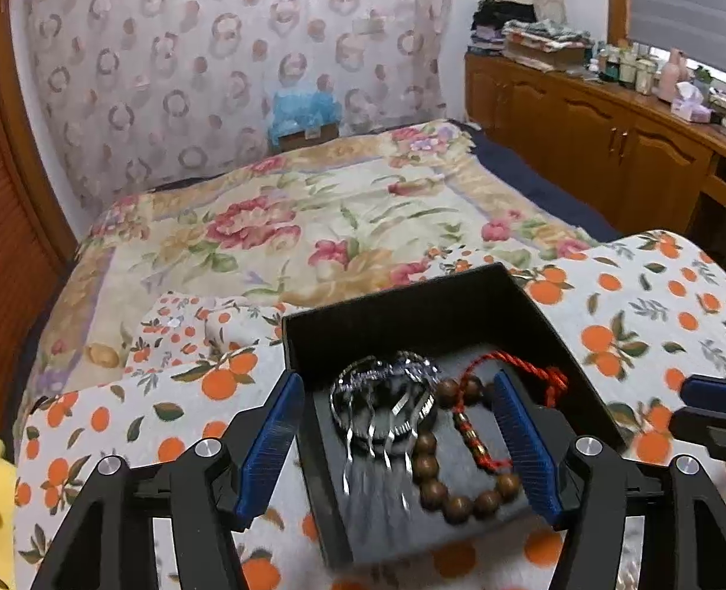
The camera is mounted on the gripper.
<question>Camera-to-spot at pixel (x=144, y=341) range?</question>
<answer>Approx. 61.6 cm.</answer>
<question>Camera-to-floral quilt near (x=306, y=212) range?</question>
<answer>Approx. 94.3 cm.</answer>
<question>Camera-to-orange-print cloth near (x=666, y=306) range?</question>
<answer>Approx. 22.1 cm.</answer>
<question>Camera-to-black open box near (x=400, y=306) range?</question>
<answer>Approx. 19.9 cm.</answer>
<question>Camera-to-spot at pixel (x=498, y=256) range?</question>
<answer>Approx. 70.9 cm.</answer>
<question>Camera-to-spot at pixel (x=326, y=157) range?</question>
<answer>Approx. 117.3 cm.</answer>
